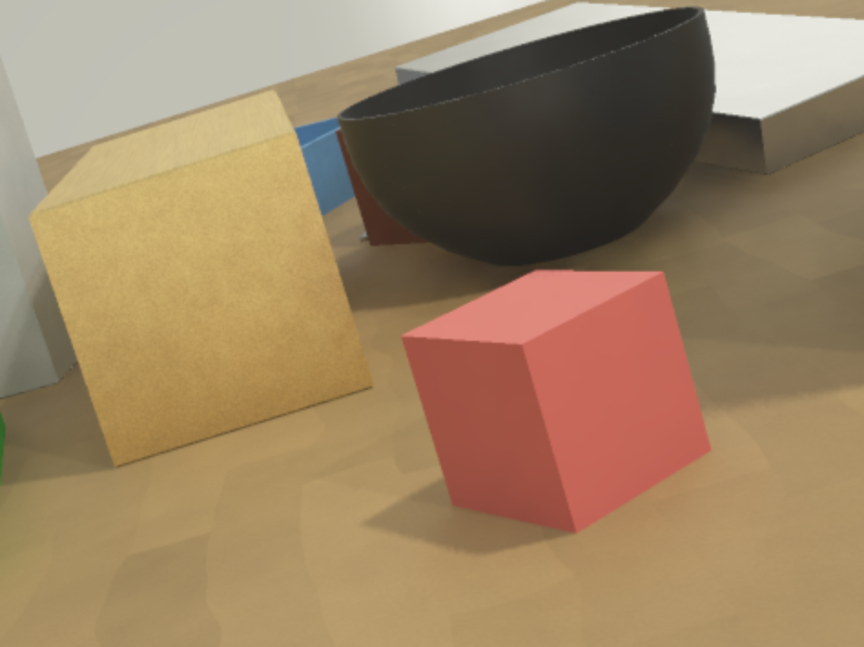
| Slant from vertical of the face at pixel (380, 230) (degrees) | 0 |
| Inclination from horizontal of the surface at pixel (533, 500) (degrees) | 90 |
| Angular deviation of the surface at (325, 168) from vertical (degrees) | 0 |
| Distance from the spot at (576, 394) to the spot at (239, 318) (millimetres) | 139 |
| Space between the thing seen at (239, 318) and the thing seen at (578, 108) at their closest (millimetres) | 16 |
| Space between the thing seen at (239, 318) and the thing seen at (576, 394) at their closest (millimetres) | 88 |
